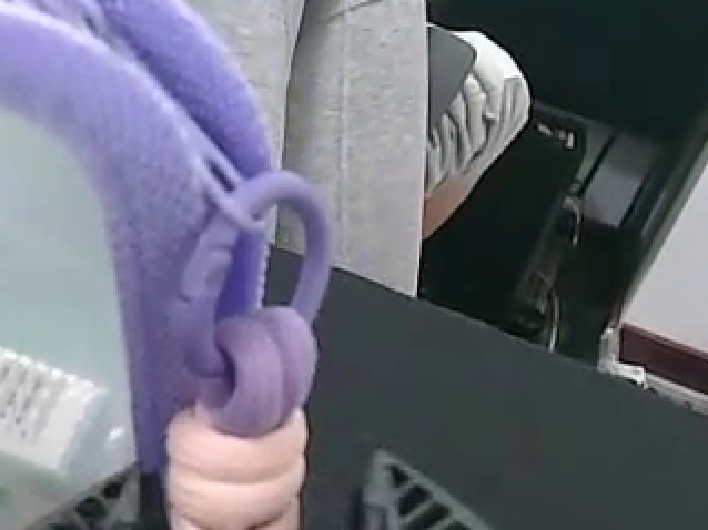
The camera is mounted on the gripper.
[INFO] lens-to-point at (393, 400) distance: 37.0 cm
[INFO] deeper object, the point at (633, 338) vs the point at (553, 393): the point at (633, 338)
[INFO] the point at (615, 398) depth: 40.2 cm
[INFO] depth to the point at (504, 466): 35.5 cm
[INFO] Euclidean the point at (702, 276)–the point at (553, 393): 134.5 cm
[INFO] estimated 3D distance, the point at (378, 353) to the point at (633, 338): 141.7 cm
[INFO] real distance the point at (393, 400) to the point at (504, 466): 4.5 cm
